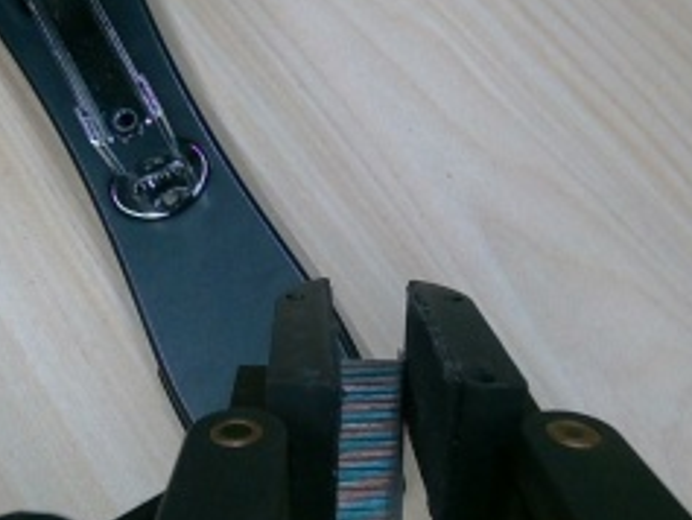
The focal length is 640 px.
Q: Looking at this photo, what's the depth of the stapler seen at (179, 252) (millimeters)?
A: 172mm
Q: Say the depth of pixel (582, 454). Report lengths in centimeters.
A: 6.9cm
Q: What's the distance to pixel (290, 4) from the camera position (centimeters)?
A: 21.1cm
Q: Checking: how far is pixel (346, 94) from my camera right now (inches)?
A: 8.0in
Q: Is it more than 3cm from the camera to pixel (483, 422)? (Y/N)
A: Y
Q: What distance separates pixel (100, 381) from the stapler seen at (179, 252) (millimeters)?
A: 44mm
